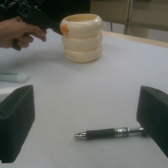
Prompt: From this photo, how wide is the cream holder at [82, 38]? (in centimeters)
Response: 9.7 centimeters

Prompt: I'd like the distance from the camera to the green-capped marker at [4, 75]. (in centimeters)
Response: 34.5 centimeters

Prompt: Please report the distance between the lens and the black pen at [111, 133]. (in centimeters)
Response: 20.4 centimeters

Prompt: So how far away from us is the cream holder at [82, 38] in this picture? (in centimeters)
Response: 35.2 centimeters

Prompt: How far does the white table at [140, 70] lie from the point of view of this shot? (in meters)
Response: 0.340 meters

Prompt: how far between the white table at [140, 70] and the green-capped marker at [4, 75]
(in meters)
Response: 0.307 meters

